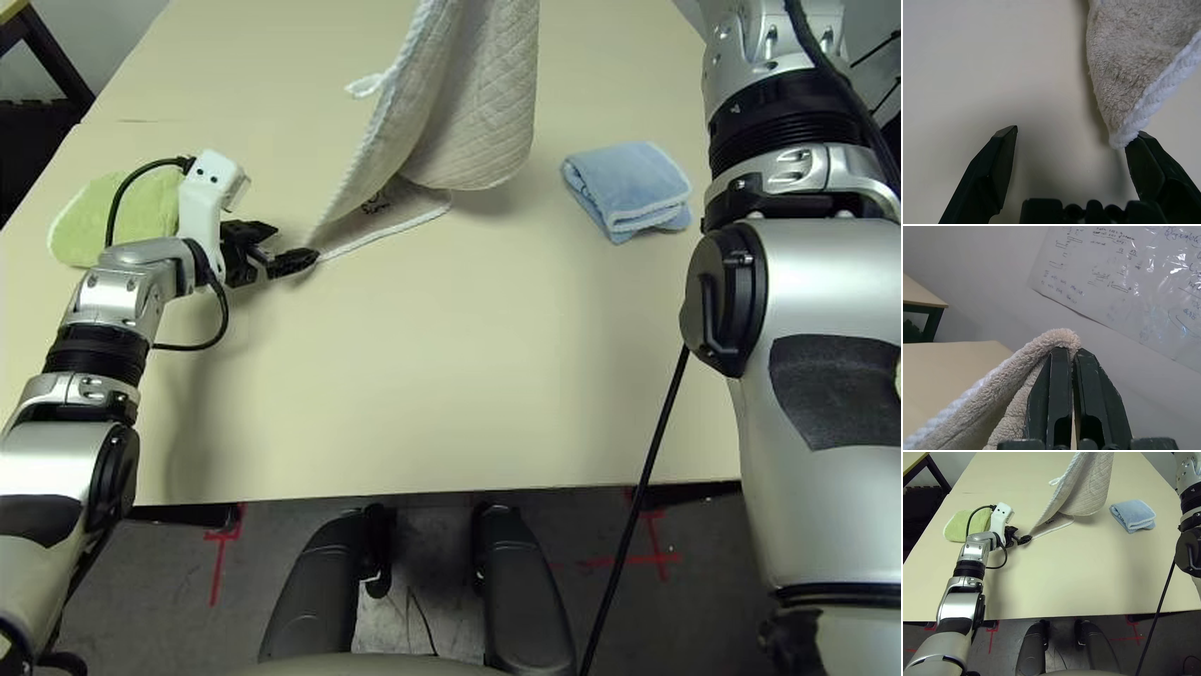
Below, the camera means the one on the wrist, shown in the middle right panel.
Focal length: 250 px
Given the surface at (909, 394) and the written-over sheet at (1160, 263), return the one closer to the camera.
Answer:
surface at (909, 394)
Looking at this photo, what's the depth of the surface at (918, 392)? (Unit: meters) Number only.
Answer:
0.64
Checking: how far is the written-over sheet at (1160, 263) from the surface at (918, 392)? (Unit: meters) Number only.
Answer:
1.08
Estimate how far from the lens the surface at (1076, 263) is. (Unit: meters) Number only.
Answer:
1.30
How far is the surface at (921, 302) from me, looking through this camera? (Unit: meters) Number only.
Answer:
1.33
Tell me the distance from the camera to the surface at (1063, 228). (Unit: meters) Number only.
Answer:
1.32
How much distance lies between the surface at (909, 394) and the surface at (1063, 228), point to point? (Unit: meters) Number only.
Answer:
1.09
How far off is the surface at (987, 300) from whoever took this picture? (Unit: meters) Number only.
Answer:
1.55
